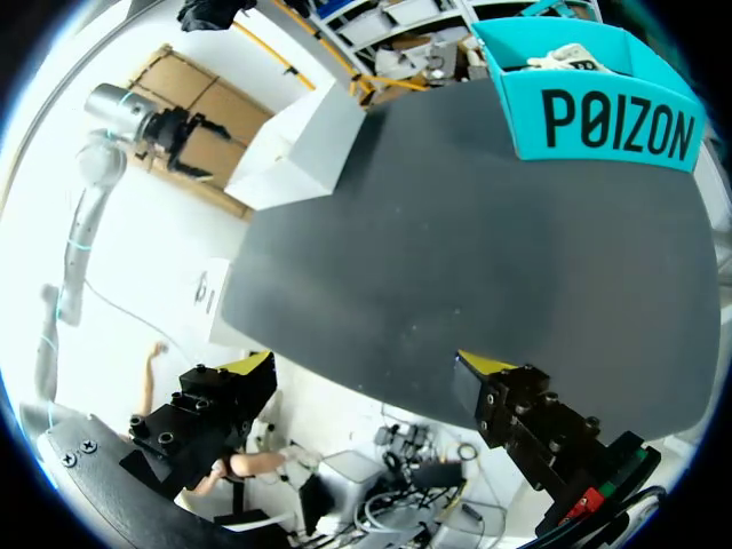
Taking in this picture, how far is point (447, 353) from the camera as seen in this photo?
0.901 feet

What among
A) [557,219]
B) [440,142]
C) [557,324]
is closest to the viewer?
[557,324]

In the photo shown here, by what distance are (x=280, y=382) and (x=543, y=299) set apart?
5.458 feet

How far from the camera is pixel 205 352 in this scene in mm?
1320

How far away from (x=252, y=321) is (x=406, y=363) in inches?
16.49

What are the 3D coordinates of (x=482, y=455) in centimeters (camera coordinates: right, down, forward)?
(43.4, 68.8, 63.2)

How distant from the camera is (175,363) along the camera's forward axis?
3.743 feet

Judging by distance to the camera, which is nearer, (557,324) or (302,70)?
(557,324)

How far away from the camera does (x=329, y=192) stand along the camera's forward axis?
1.713 feet

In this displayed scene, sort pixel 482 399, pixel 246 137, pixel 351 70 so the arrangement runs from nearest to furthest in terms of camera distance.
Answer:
pixel 482 399 < pixel 246 137 < pixel 351 70

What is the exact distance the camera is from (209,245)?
4.293ft

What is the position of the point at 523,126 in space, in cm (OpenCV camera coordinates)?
(21.0, -19.4, 22.9)

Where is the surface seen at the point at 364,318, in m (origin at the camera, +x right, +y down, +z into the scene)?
(-0.003, 0.071, 0.364)

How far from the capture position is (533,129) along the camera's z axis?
0.23 m

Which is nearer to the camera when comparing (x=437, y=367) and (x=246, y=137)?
(x=437, y=367)

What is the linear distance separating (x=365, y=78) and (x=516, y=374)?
240.2 centimetres

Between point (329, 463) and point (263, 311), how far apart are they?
73.2cm

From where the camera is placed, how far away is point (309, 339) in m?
0.42

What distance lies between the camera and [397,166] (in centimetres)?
43.6

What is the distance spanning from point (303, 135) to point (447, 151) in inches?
11.46

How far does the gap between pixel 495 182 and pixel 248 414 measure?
0.38 metres

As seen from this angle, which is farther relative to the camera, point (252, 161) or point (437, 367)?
point (252, 161)

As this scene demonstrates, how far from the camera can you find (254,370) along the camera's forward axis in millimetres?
87
